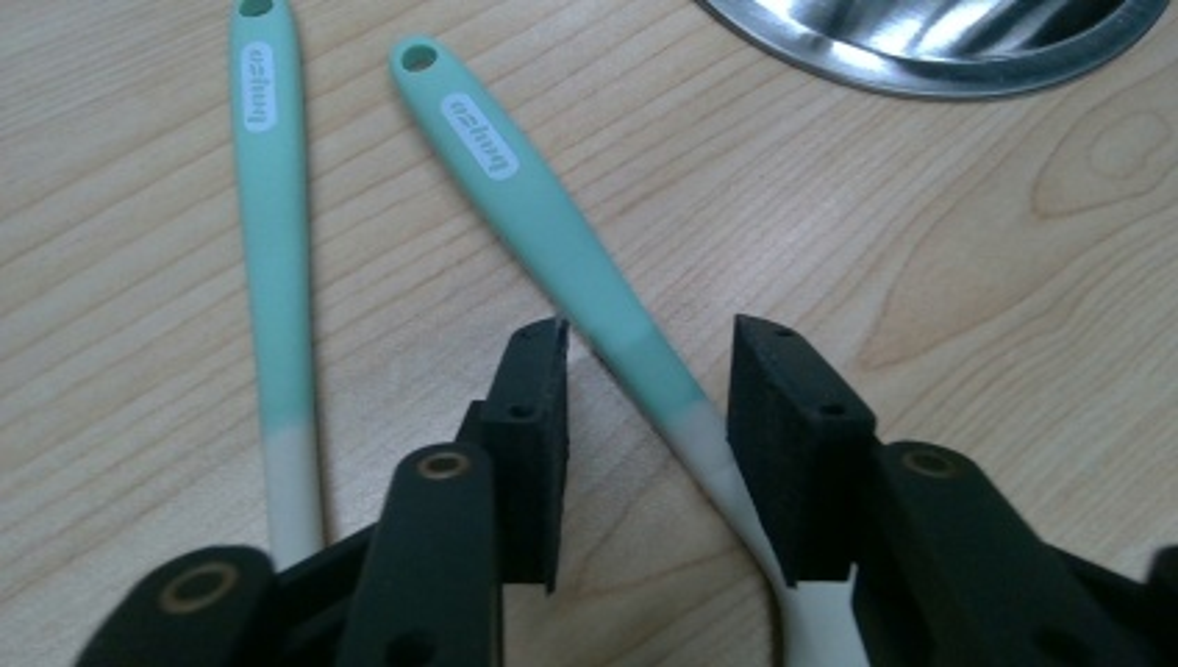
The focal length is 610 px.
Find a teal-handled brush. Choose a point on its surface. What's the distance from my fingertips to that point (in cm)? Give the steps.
Where the fingertips would meet: at (641, 373), depth ≈ 11.4 cm
Teal-handled brush: at (262, 34), depth ≈ 13.5 cm
Forward = object depth - fingertip depth = 13.5 - 11.4 = 2.1 cm
Right of the fingertips ≈ -8.4 cm
Down from the fingertips ≈ -7.5 cm
Total distance = √(forward² + right² + down²) = √(2.1² + (-8.4)² + (-7.5)²) = 11.5 cm
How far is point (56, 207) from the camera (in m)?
0.129
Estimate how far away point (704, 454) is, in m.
0.112
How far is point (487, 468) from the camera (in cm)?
6.7
